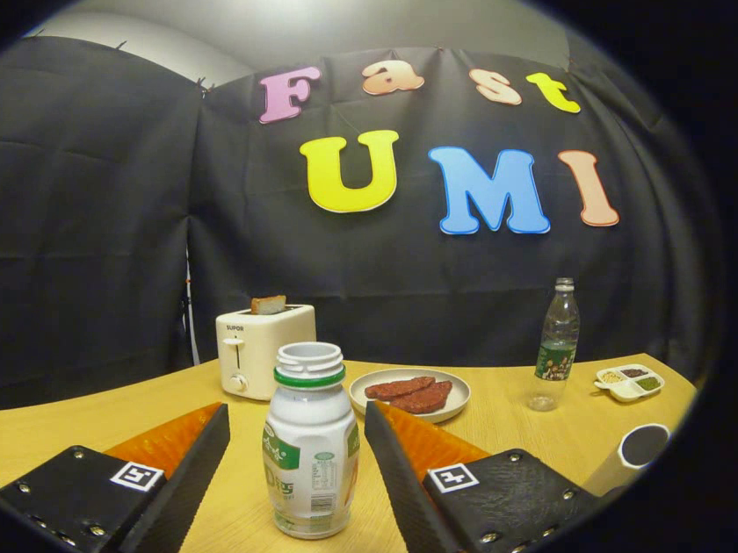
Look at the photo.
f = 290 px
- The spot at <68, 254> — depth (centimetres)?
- About 41.8cm.
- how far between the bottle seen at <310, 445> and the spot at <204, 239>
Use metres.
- About 0.913m.
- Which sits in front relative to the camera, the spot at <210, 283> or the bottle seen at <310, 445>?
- The bottle seen at <310, 445>.
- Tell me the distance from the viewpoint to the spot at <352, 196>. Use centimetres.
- About 83.0cm.
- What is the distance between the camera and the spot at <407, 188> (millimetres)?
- About 804mm.
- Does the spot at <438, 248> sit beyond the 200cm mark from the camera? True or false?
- False.
